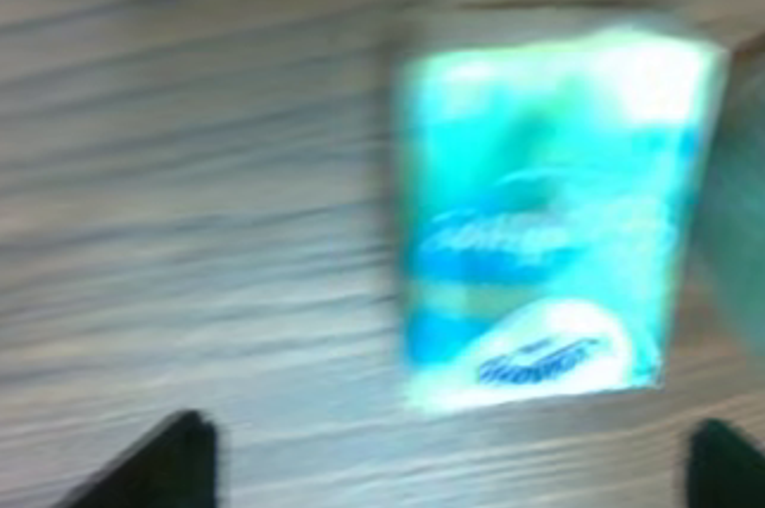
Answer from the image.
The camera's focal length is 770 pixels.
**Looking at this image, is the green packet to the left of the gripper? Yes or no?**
no

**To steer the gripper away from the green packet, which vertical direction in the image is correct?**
down

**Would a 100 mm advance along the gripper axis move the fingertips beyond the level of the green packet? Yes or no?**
yes

